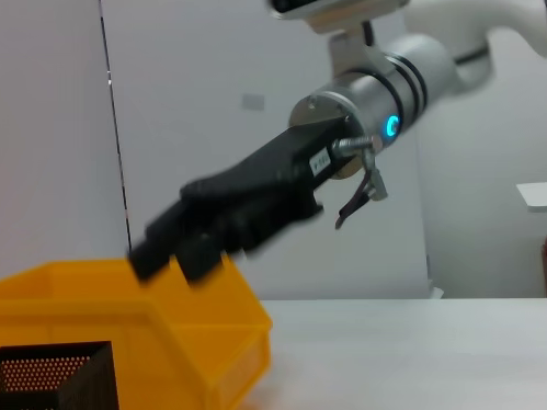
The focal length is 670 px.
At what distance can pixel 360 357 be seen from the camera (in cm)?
62.2

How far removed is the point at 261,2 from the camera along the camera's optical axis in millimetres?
821

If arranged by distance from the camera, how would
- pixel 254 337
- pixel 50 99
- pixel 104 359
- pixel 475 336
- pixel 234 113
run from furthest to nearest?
1. pixel 234 113
2. pixel 50 99
3. pixel 475 336
4. pixel 254 337
5. pixel 104 359

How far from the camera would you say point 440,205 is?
95.10 inches

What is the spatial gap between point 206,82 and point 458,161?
169.0 centimetres

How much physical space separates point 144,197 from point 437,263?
1.751 meters

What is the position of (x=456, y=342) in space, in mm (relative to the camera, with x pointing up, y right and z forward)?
(-130, 172, 639)

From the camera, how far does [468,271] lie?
2427 mm

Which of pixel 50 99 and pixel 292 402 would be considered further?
pixel 50 99

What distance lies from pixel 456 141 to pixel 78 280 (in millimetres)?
1974

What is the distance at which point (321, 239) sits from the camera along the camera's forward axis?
2.764 feet

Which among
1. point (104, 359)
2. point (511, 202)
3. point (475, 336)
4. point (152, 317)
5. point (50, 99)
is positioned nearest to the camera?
point (104, 359)

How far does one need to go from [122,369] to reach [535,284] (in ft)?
7.161

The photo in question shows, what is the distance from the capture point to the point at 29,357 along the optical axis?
39.1 centimetres

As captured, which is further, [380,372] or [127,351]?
[380,372]

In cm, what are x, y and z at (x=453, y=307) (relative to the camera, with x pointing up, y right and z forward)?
(-11.3, 19.8, 74.4)

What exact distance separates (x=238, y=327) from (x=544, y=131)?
6.595ft

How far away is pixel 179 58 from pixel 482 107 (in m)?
1.697

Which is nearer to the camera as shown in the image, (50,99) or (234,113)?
(50,99)

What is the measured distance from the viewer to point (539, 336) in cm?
63.4

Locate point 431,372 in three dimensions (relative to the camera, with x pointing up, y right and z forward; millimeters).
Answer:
(-142, 133, 573)

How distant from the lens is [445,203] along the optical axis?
241.0 centimetres

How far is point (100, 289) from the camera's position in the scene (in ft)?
1.913
